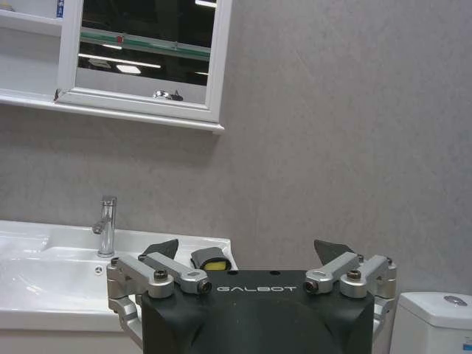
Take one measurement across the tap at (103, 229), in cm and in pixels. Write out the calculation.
Real size ≈ 19.9 cm
Edges: (102, 257), (105, 196)
Size in the image = √((105 − 102)² + (257 − 196)²) = 61 px
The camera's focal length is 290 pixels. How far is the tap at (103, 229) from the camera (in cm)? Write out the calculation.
Depth = focal length × real size ÷ size in the image = 290 × 19.9 ÷ 61 = 94.6 cm
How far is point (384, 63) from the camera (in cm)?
106.5
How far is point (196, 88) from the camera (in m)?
0.913
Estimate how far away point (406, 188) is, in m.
1.110
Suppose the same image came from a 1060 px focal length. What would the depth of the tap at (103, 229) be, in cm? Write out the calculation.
Depth = focal length × real size ÷ size in the image = 1060 × 19.9 ÷ 61 = 345.8 cm
